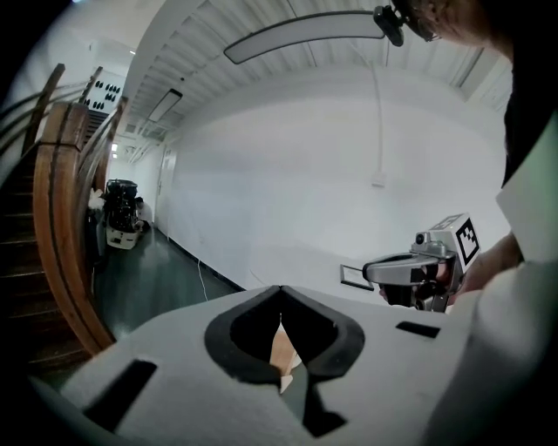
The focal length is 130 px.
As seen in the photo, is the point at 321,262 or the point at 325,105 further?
the point at 325,105

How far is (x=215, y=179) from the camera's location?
1455mm

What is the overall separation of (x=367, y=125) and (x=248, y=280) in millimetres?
1749

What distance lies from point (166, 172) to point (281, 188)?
2.795m

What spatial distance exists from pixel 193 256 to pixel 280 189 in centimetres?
164.3

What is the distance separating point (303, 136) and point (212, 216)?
4.314 feet

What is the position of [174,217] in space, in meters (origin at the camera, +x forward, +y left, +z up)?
(1.996, 1.874, 0.089)

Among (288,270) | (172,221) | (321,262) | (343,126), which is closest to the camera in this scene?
(288,270)

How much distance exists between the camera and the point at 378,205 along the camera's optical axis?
0.783 m

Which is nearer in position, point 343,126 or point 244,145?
point 343,126

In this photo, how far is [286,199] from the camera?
3.531ft

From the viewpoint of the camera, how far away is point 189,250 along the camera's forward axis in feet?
5.857

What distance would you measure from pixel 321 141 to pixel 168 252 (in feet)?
8.533

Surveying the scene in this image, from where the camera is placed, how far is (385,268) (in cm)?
15.0

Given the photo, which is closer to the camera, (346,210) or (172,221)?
(346,210)

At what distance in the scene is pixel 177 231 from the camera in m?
1.963

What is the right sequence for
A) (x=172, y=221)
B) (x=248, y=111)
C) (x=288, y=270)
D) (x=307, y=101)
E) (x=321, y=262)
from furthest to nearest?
(x=172, y=221) > (x=248, y=111) > (x=307, y=101) > (x=321, y=262) > (x=288, y=270)

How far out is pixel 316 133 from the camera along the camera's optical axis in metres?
0.940

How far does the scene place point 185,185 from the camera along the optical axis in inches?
70.98

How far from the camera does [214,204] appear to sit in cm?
146.9

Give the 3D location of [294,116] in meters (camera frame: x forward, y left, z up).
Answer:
(1.013, -0.134, 0.975)

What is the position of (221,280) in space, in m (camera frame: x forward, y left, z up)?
(1.478, 0.714, -0.716)

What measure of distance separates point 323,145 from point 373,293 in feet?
3.390
